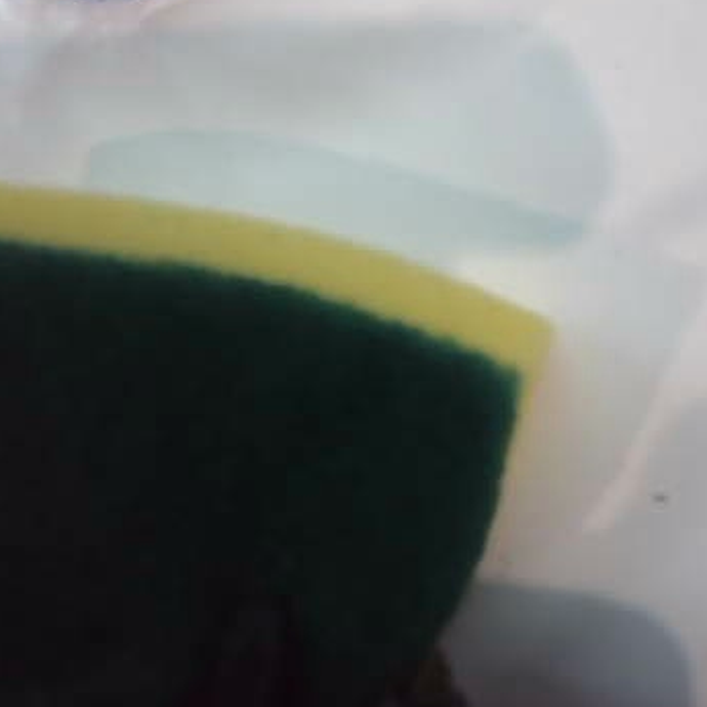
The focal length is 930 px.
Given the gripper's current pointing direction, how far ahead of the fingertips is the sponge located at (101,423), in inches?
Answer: roughly 0.8 inches
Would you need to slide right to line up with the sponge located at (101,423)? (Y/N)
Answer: N
